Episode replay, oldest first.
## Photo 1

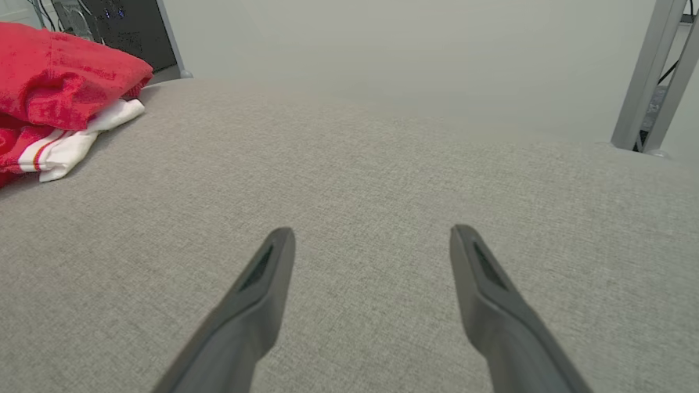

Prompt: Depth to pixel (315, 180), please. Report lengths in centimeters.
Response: About 28.1 centimetres.

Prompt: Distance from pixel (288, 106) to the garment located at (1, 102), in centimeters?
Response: About 24.6 centimetres.

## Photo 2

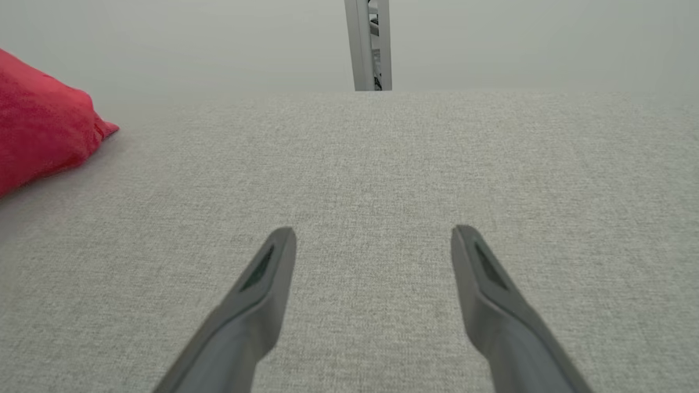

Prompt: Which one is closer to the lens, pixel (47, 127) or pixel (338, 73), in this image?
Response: Pixel (47, 127).

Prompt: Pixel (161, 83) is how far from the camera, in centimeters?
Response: About 71.3 centimetres.

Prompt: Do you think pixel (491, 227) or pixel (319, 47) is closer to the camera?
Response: Pixel (491, 227).

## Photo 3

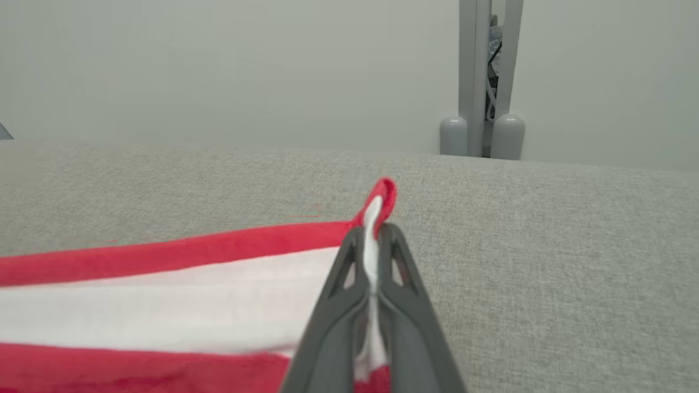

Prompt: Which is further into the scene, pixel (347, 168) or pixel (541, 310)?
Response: Pixel (347, 168).

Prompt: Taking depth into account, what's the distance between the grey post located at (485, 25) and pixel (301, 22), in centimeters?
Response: About 23.0 centimetres.

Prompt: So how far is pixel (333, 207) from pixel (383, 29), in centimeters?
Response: About 32.4 centimetres.

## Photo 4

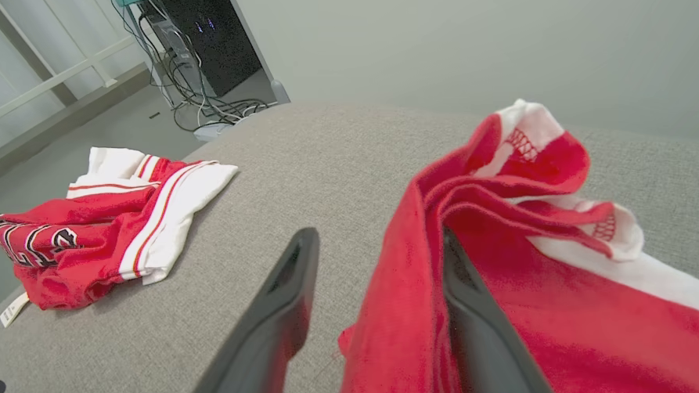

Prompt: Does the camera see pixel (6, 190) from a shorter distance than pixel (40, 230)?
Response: No.

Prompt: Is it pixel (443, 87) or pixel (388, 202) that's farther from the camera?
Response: Pixel (443, 87).

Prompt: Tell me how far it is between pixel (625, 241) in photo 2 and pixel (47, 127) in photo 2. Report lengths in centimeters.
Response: About 34.7 centimetres.

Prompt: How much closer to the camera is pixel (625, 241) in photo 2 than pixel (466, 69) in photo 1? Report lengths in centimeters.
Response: 43.8 centimetres.

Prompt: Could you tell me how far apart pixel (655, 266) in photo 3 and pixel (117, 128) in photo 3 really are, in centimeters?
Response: About 81.4 centimetres.

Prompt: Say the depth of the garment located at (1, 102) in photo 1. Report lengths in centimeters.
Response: About 32.4 centimetres.

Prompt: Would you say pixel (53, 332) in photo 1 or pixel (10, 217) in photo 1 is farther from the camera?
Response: Pixel (10, 217) in photo 1.

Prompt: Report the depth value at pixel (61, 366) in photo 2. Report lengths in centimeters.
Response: About 16.1 centimetres.

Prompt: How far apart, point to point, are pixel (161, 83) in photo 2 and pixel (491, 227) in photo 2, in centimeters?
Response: About 69.7 centimetres.

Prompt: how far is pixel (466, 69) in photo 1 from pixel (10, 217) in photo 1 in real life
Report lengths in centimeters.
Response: About 59.5 centimetres.

